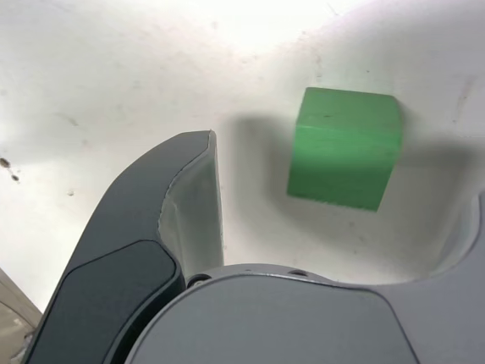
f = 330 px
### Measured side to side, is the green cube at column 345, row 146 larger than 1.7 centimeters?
Yes.

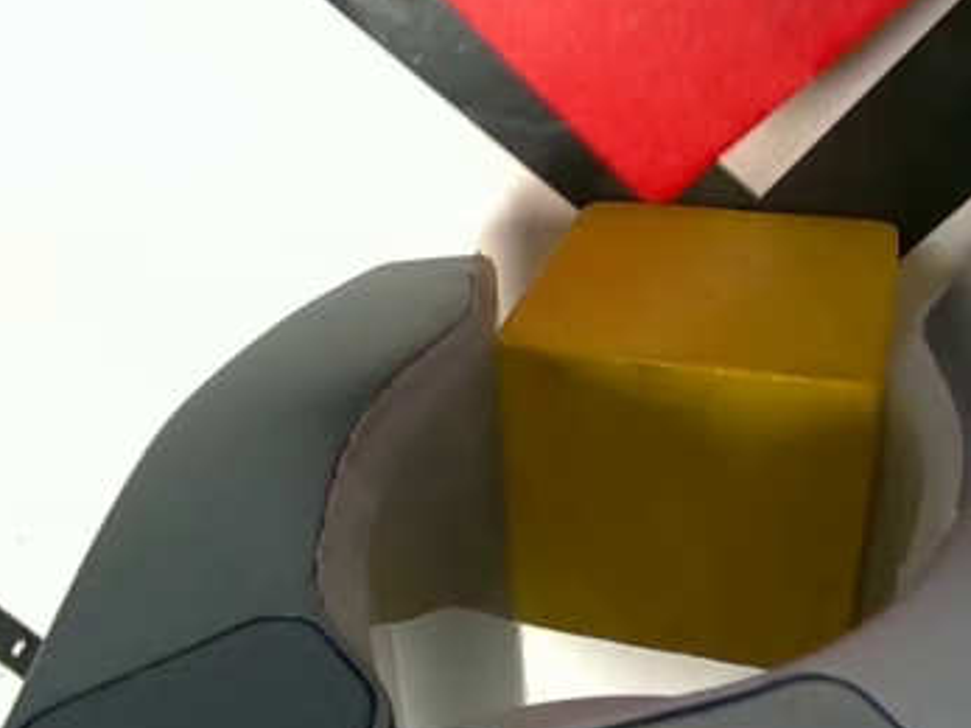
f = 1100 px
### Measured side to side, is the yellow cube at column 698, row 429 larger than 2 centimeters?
Yes.

